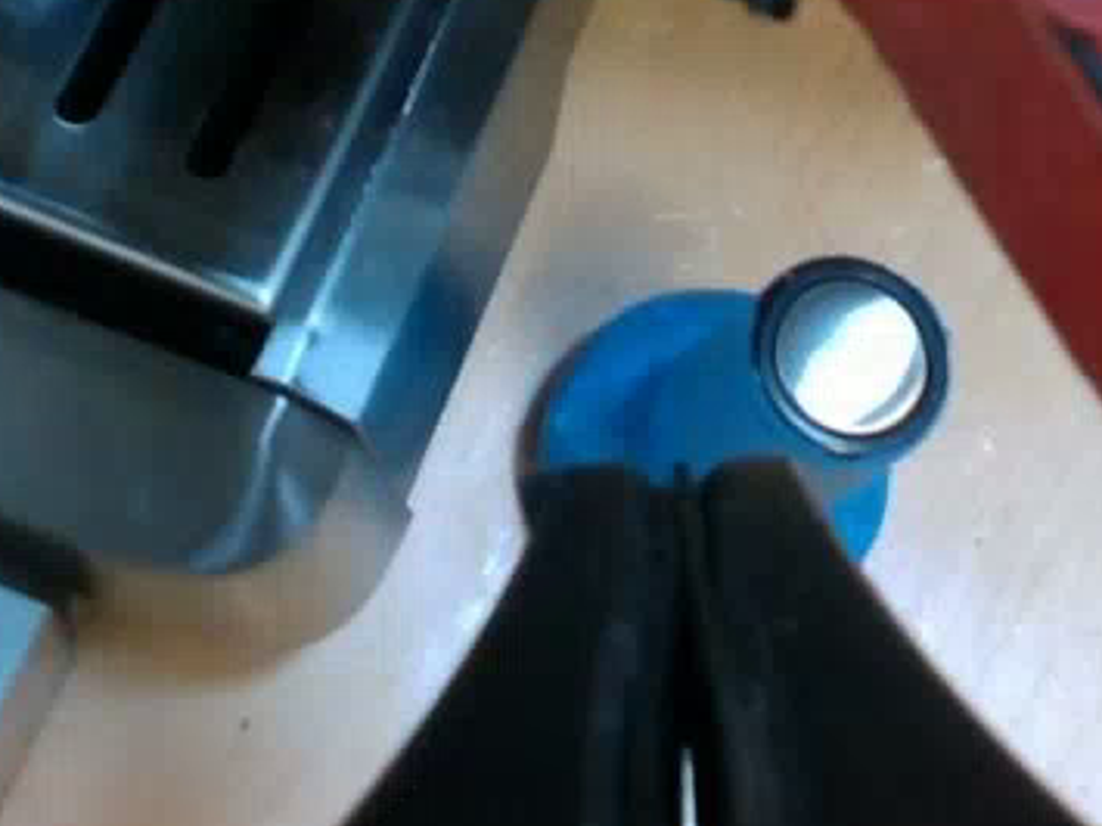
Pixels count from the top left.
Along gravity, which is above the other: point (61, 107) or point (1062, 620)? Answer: point (61, 107)
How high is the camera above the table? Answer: 267 mm
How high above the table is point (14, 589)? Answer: 49 mm
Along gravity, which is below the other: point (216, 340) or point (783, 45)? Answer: point (783, 45)
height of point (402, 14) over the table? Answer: 56 mm
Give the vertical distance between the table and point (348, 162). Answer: 56 mm
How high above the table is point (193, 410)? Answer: 54 mm
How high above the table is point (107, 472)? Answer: 52 mm
